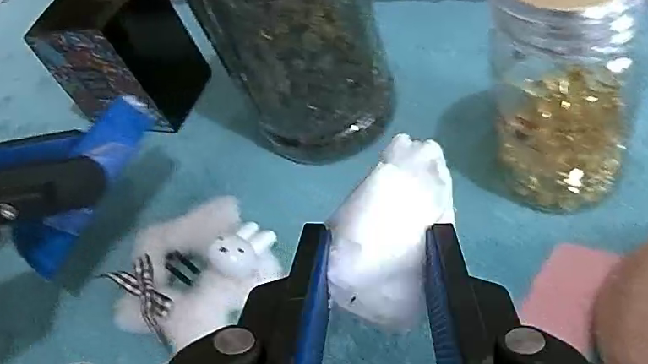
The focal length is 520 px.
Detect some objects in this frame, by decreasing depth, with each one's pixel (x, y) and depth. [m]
- white plush toy: [193, 274], 0.162 m
- pink sponge: [559, 302], 0.136 m

